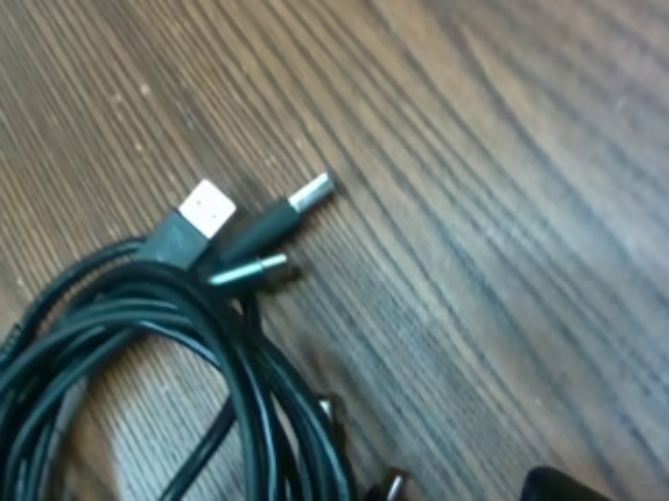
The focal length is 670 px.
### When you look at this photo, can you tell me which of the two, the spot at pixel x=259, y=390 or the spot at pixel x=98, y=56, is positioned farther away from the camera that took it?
spot at pixel x=98, y=56

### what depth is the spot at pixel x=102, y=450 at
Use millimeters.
206

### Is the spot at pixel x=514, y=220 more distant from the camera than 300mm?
No

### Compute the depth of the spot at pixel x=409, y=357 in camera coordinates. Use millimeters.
186

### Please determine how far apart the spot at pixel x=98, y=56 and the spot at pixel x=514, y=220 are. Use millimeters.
148

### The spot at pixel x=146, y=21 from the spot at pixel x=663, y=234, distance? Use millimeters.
167

